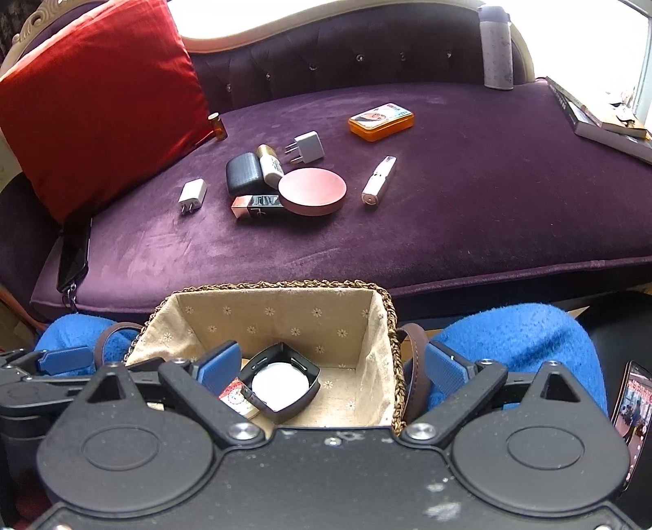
Suppose a sheet of paper hides the photo's right half. Would most of the white charger be hidden?
no
Would turning the camera left swing it toward or away from the white charger?
toward
